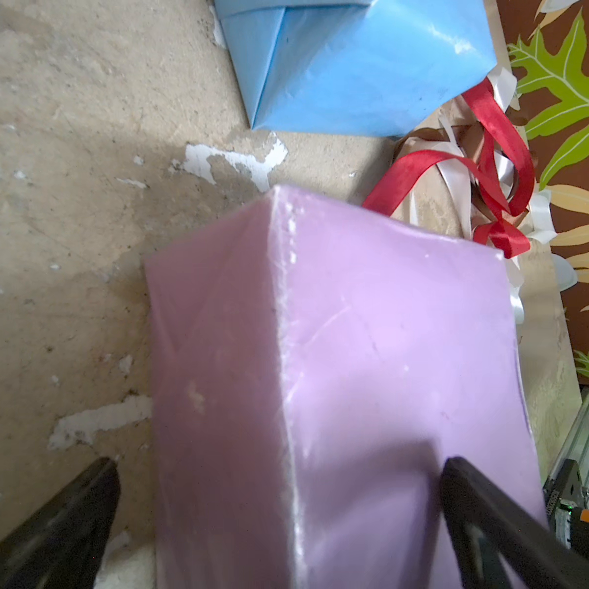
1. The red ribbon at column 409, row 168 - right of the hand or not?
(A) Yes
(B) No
(A)
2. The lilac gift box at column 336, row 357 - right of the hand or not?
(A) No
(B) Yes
(B)
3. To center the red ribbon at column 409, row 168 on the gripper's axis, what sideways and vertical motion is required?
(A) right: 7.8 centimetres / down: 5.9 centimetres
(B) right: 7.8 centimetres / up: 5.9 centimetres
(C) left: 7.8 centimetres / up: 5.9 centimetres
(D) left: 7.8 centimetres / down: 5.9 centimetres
(B)
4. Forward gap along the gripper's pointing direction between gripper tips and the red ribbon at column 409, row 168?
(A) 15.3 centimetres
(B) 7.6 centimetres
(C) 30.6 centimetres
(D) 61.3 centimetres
(A)
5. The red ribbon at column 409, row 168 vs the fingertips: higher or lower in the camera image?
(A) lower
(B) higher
(B)
